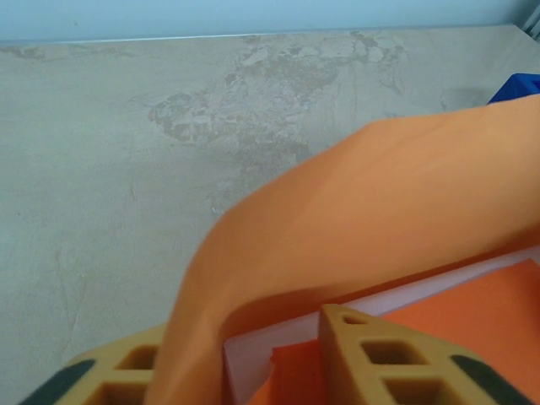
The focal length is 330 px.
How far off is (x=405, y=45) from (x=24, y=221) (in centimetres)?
53.7

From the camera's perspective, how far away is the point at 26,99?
1.109 feet

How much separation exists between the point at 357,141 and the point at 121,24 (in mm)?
512

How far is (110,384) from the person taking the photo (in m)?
0.06

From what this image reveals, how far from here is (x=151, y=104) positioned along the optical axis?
0.36 meters

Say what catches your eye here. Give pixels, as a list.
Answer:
- gift box [422,293]
- paper [363,211]

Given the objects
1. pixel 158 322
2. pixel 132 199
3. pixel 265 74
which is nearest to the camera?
pixel 158 322

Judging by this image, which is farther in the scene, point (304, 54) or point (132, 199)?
point (304, 54)

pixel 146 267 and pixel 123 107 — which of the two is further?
pixel 123 107

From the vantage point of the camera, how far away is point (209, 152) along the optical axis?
1.076ft

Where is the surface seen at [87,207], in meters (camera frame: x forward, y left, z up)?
(0.276, 0.152, -0.006)

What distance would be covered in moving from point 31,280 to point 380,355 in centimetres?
25.7

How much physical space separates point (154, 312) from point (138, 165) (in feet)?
0.46

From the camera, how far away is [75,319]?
0.741 ft

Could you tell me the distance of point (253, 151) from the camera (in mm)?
336

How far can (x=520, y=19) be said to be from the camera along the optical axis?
0.65 meters

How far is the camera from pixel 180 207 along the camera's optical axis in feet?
0.94

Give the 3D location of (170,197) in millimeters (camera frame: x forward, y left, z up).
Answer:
(292, 86, 3)
